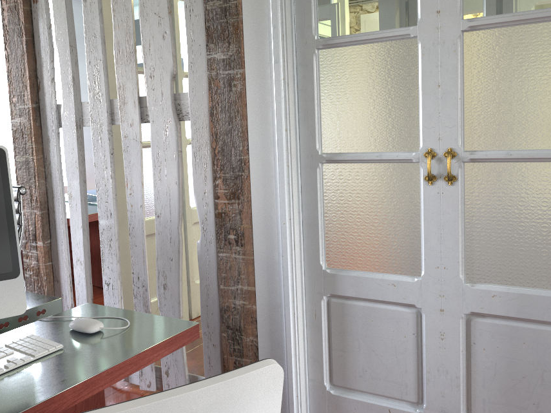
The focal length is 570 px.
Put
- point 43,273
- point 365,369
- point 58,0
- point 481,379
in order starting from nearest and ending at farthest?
1. point 481,379
2. point 365,369
3. point 58,0
4. point 43,273

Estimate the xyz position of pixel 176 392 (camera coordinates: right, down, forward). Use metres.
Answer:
(-0.12, 0.23, 0.70)

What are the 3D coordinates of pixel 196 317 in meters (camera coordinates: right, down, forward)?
(-0.52, 0.74, 3.82)

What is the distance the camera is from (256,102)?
2.14m

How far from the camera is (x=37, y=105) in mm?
2835

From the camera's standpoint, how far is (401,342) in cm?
204

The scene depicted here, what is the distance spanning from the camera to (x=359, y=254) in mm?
2082

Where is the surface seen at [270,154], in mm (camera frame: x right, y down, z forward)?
(-20, -194, 2143)

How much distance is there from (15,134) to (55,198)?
40cm

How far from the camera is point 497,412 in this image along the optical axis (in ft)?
6.26

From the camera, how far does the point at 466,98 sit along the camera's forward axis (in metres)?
1.82

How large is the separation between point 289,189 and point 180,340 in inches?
32.8

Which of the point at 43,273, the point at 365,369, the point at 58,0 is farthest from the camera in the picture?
the point at 43,273

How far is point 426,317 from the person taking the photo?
1971 mm

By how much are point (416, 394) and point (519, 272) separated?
574mm

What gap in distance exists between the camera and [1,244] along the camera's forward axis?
1.37 m

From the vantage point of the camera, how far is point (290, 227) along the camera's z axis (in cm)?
213

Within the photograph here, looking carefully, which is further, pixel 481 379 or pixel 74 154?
pixel 74 154

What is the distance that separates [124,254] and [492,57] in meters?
2.13

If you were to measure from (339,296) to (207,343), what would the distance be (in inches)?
27.1

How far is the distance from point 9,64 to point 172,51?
104cm

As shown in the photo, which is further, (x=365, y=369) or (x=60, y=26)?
(x=60, y=26)

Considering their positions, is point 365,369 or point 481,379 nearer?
point 481,379
